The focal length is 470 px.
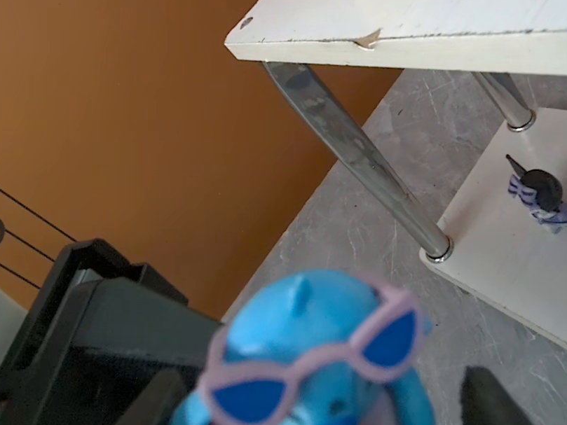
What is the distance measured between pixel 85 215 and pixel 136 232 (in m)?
0.08

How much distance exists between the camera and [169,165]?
0.74 meters

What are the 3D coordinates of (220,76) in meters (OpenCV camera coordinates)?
(-0.098, -0.202, 0.727)

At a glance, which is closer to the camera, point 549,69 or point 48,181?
point 549,69

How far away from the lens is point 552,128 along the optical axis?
44.8 centimetres

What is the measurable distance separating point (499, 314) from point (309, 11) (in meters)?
0.35

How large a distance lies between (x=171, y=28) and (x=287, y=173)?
0.29 metres

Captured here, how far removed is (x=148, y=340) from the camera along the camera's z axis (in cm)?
13.5

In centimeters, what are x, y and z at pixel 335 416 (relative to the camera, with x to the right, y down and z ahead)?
(0.8, 2.8, 7.7)

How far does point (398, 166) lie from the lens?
68.9 centimetres

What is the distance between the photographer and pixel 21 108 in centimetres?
63.9

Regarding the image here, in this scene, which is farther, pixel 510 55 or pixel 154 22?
pixel 154 22

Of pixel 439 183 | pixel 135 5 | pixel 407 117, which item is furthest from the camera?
pixel 407 117

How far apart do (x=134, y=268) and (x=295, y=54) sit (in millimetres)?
136

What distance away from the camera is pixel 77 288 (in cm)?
15.2

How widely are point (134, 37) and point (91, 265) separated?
577 millimetres

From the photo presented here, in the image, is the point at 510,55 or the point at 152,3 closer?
the point at 510,55

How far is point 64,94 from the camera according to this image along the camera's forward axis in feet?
2.14

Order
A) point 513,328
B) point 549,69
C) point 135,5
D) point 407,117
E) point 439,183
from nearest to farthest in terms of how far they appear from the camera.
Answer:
point 549,69 → point 513,328 → point 439,183 → point 135,5 → point 407,117

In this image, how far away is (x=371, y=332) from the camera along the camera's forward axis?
78 millimetres

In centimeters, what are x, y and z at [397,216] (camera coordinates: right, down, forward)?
(10.6, 0.1, 43.4)

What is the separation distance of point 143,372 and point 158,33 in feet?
2.04

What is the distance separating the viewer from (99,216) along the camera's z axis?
0.72 metres
